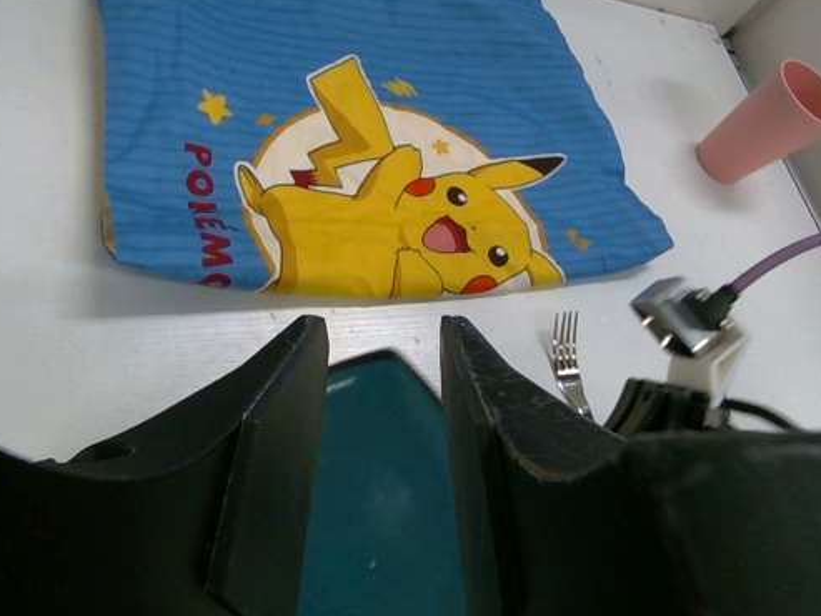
Input: Robot, is the blue cartoon-printed cloth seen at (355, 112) under 0.8 metres from your finger tips?
Output: Yes.
Input: Would a move to the left bring the gripper in line with the fork?
Output: No.
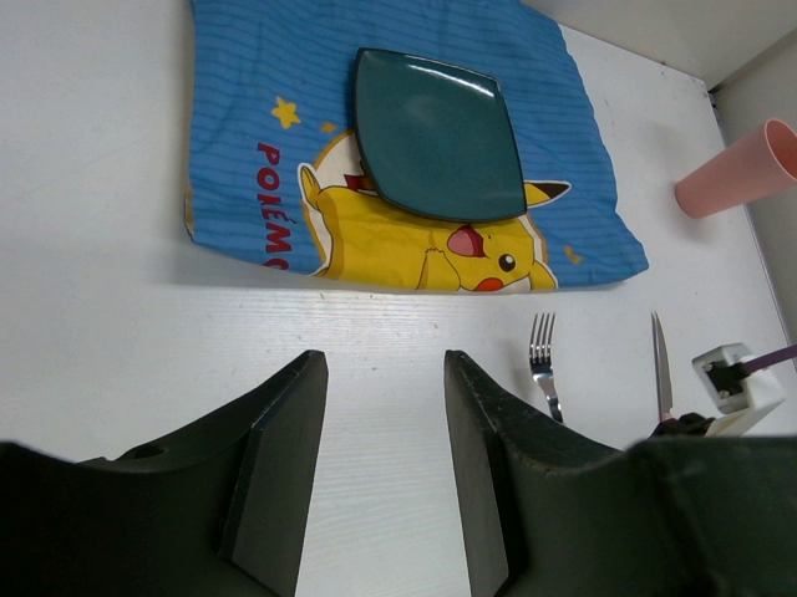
Input: Robot, is the fork under 0.2 metres from your finger tips?
Output: No.
Input: Would a move to the left bring the gripper in line with the blue cartoon-printed cloth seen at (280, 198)?
Output: Yes.
